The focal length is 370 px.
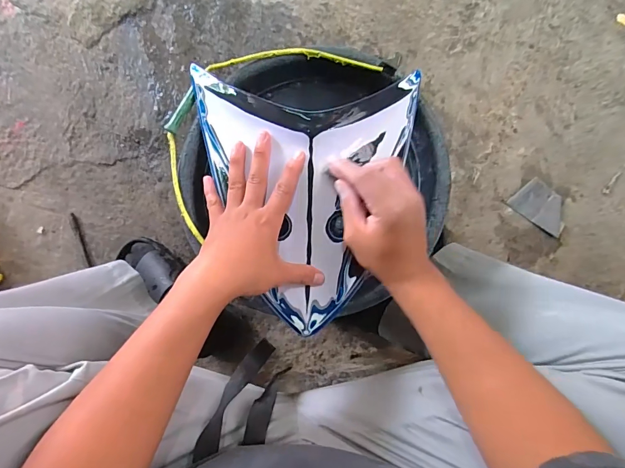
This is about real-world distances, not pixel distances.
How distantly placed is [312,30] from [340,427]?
686mm

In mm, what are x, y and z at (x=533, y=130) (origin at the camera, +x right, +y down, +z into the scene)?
(416, -197, 735)

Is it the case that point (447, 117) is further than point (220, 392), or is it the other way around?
point (447, 117)

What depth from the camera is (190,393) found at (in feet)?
1.33

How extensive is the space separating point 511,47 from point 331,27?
0.35 m

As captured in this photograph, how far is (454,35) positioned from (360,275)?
564mm

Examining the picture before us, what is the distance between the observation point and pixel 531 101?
73.6cm

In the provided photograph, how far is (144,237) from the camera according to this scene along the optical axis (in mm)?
656

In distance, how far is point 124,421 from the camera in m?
0.28

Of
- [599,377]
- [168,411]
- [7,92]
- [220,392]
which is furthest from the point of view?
[7,92]

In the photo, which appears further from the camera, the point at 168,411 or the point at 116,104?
the point at 116,104

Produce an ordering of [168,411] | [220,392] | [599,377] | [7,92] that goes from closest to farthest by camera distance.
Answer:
1. [168,411]
2. [599,377]
3. [220,392]
4. [7,92]

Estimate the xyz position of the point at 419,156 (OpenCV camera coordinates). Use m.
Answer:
(0.141, -0.103, 0.502)

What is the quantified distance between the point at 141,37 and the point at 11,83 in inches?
10.83

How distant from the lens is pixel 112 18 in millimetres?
696

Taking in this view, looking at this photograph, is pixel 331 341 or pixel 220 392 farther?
pixel 331 341

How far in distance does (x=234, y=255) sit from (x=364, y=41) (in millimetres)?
572

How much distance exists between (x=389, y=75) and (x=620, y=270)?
0.63 metres

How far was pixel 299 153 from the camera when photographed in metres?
0.39

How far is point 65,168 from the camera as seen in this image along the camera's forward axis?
0.67 meters

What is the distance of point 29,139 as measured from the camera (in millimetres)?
675

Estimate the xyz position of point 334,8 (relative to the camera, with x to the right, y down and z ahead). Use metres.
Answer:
(0.040, -0.439, 0.720)

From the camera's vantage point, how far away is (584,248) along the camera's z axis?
29.25 inches
